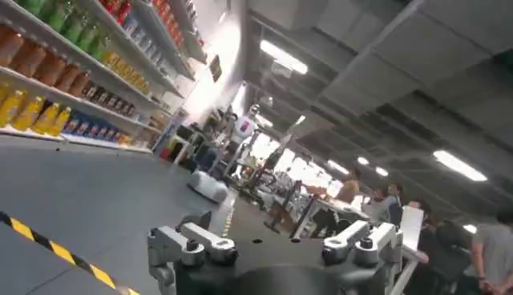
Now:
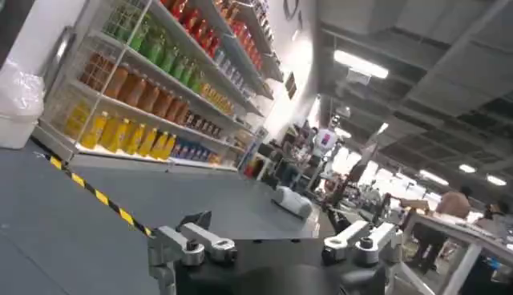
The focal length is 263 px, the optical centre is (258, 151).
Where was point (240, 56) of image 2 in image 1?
[157, 28]
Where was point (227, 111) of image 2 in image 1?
[140, 87]
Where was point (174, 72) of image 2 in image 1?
[68, 33]
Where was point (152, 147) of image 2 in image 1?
[36, 119]
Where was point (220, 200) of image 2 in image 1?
[124, 183]
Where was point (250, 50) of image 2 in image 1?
[169, 24]
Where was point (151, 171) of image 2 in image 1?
[35, 148]
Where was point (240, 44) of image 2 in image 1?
[156, 14]
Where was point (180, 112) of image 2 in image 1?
[78, 82]
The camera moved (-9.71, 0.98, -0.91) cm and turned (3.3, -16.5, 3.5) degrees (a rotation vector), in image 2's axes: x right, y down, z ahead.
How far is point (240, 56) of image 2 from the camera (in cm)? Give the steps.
In image 1: (157, 28)
Lens distortion: small
With the camera's turn undone = (157, 28) rotated by (-3.3, 16.5, -3.5) degrees = (232, 57)
Shift in x = 232 − 240 = -8 px, too small to triangulate
Estimated depth ≈ 306.5 cm
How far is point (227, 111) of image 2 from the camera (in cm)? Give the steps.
In image 1: (140, 87)
Lens distortion: small
With the camera's turn undone = (140, 87) rotated by (-3.3, 16.5, -3.5) degrees = (221, 112)
Shift in x = 221 − 227 = -6 px, too small to triangulate
Estimated depth ≈ 357.2 cm
